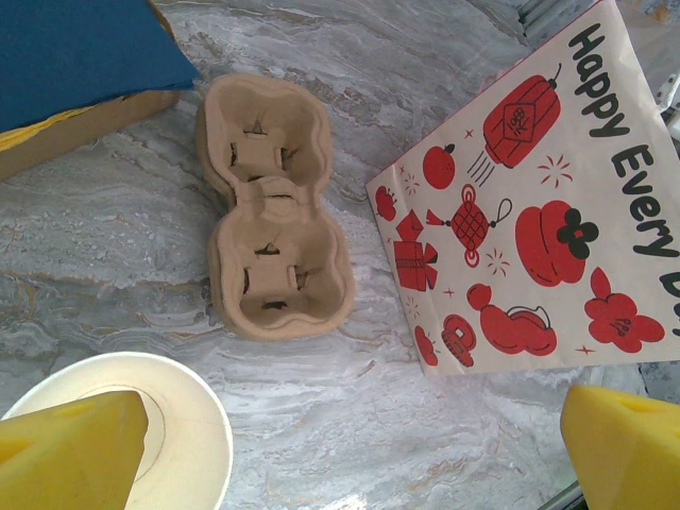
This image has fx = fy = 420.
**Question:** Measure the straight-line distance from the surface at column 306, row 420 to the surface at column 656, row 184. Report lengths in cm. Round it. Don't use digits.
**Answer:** Thirty centimetres.

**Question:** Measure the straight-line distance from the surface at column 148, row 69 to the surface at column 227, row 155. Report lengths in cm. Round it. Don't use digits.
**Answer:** Eight centimetres.

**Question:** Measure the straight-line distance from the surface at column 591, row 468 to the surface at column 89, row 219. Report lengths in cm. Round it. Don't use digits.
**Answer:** Thirty-four centimetres.

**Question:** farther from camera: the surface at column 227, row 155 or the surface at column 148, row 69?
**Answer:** The surface at column 227, row 155.

